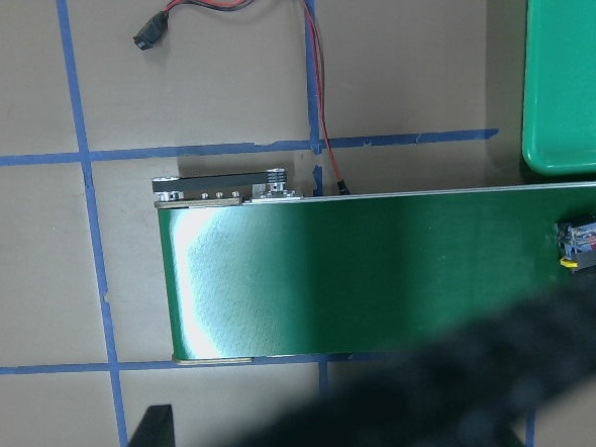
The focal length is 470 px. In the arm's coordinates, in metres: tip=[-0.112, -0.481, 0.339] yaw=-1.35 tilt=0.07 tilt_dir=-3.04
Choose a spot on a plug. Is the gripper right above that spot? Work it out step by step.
Plug: pixel (153, 30)
Spot straight below the gripper: (293, 251)
Error right in the picture ≈ -0.128 m
Error up in the picture ≈ 0.206 m
Picture right, in the arm's axes = (cos(yaw), sin(yaw)) = (cos(-1.35), sin(-1.35)) = (0.219, -0.976)
Picture up, in the arm's axes = (-sin(yaw), cos(yaw)) = (0.976, 0.219)
Move = error right × picture right + error up × picture up = -0.128 × (0.219, -0.976) + 0.206 × (0.976, 0.219) = (0.173, 0.170) m
Goal = tip + move = (-0.112, -0.481) + (0.173, 0.170) = (0.061, -0.311) m
Distance to move = √(0.173² + 0.170²) = 0.243 m
Lined up (within 0.02 m)? 0.243 ≥ 0.02, so no
